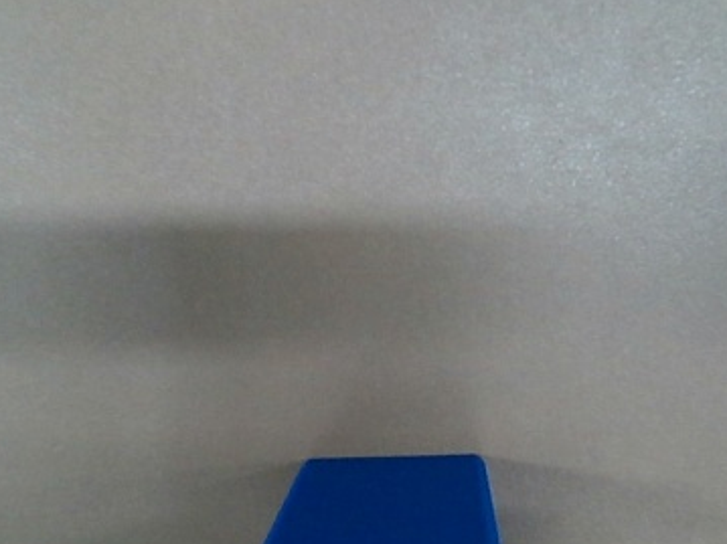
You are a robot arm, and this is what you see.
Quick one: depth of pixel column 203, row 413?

About 192 millimeters.

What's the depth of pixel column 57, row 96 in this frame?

About 187 millimeters.

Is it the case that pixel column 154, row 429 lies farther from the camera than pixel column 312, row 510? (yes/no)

Yes.

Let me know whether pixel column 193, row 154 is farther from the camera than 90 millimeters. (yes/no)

Yes.

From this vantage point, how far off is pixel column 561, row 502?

About 187 millimeters.

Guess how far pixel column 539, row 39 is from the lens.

About 176 millimeters.

